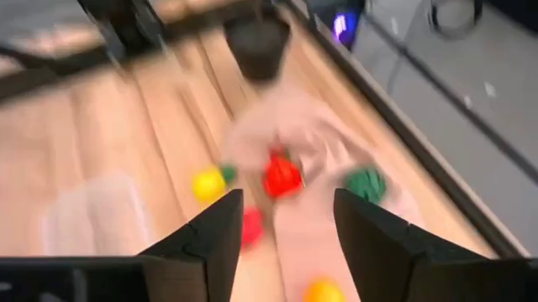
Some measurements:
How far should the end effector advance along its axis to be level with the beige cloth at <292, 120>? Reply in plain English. The gripper's remaining advance to be level with the beige cloth at <292, 120> is 0.373 metres.
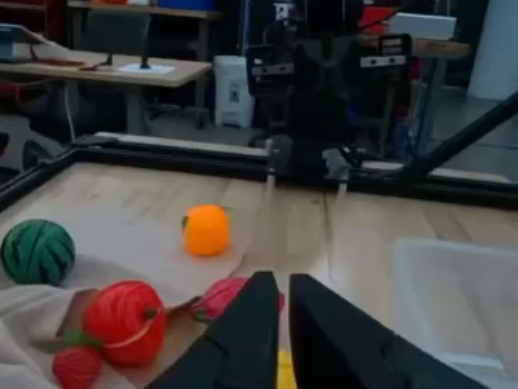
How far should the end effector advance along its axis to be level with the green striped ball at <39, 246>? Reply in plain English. The gripper's remaining advance to be level with the green striped ball at <39, 246> is 0.294 metres.
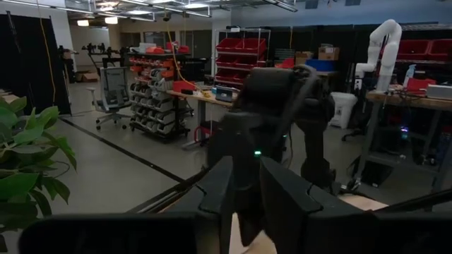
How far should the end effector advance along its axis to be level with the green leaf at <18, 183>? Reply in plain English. The gripper's remaining advance to be level with the green leaf at <18, 183> is 0.095 metres.
